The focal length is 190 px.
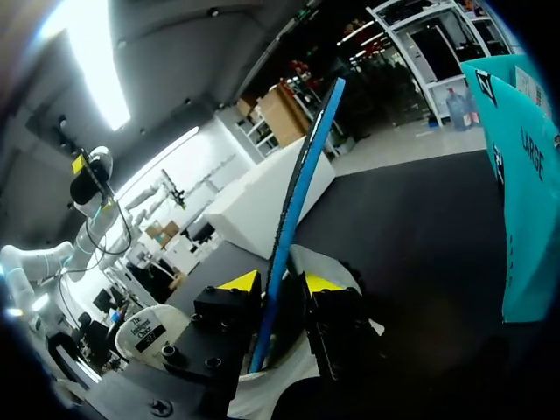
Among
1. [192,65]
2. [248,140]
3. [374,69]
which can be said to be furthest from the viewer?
[248,140]

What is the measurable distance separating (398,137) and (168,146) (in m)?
4.953

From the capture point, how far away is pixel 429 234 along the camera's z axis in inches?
6.90

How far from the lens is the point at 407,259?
17.7 cm

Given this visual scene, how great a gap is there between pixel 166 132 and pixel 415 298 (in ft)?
17.387

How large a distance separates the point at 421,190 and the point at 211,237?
156.2 cm

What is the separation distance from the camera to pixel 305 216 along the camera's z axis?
434 millimetres

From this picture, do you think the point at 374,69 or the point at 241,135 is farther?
the point at 241,135

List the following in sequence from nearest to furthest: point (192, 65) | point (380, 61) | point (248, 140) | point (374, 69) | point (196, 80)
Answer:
1. point (380, 61)
2. point (374, 69)
3. point (192, 65)
4. point (196, 80)
5. point (248, 140)

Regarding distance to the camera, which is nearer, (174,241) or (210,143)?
(174,241)

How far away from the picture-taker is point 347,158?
9.465 feet

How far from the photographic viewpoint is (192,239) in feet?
4.632

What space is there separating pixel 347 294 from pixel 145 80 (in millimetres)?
3941

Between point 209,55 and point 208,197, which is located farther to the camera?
point 208,197

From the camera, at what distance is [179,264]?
10.410 feet

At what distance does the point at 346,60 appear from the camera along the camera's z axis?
8.816 ft

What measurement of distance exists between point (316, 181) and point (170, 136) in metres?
4.915

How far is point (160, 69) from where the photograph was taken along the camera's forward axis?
212.6cm

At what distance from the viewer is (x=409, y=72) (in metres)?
1.928

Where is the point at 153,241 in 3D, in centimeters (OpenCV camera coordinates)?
(-298.5, 83.3, 353.6)

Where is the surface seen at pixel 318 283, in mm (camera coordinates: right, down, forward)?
(20, 43, 95)

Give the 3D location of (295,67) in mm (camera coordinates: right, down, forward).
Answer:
(247, -2454, 2616)

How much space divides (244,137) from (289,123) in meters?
2.131
